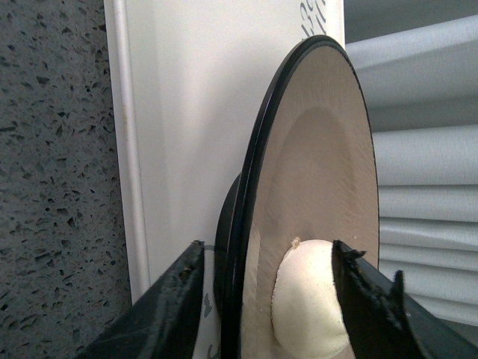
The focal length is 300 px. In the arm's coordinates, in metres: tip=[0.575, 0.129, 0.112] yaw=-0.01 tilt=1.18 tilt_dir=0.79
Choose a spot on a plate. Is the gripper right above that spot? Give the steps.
Plate: pixel (322, 171)
Spot straight below the gripper: (173, 247)
Error right in the image ~ 0.104 m
Error up in the image ~ 0.050 m
Image right, in the arm's axes = (cos(yaw), sin(yaw)) = (cos(-0.01), sin(-0.01)) = (1.000, -0.010)
Image up, in the arm's axes = (-sin(yaw), cos(yaw)) = (0.010, 1.000)
Move = error right * image right + error up * image up = 0.104 * (1.000, -0.010) + 0.050 * (0.010, 1.000) = (0.104, 0.049) m
Goal = tip + move = (0.575, 0.129) + (0.104, 0.049) = (0.679, 0.178) m
Distance to move = sqrt(0.104**2 + 0.049**2) = 0.115 m
Lined up (within 0.02 m)? 0.115 >= 0.02, so no
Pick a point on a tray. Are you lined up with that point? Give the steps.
Tray: pixel (187, 112)
Spot straight below the gripper: (173, 247)
Error right in the image ~ 0.001 m
Error up in the image ~ 0.058 m
Image right, in the arm's axes = (cos(yaw), sin(yaw)) = (cos(-0.01), sin(-0.01)) = (1.000, -0.010)
Image up, in the arm's axes = (-sin(yaw), cos(yaw)) = (0.010, 1.000)
Move = error right * image right + error up * image up = 0.001 * (1.000, -0.010) + 0.058 * (0.010, 1.000) = (0.002, 0.058) m
Goal = tip + move = (0.575, 0.129) + (0.002, 0.058) = (0.577, 0.187) m
Distance to move = sqrt(0.002**2 + 0.058**2) = 0.058 m
Lined up (within 0.02 m)? 0.058 >= 0.02, so no
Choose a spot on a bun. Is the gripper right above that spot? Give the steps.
Bun: pixel (309, 295)
Spot straight below the gripper: (173, 247)
Error right in the image ~ 0.047 m
Error up in the image ~ -0.022 m
Image right, in the arm's axes = (cos(yaw), sin(yaw)) = (cos(-0.01), sin(-0.01)) = (1.000, -0.010)
Image up, in the arm's axes = (-sin(yaw), cos(yaw)) = (0.010, 1.000)
Move = error right * image right + error up * image up = 0.047 * (1.000, -0.010) + (-0.022) * (0.010, 1.000) = (0.047, -0.022) m
Goal = tip + move = (0.575, 0.129) + (0.047, -0.022) = (0.622, 0.107) m
Distance to move = sqrt(0.047**2 + (-0.022)**2) = 0.052 m
Lined up (within 0.02 m)? 0.052 >= 0.02, so no
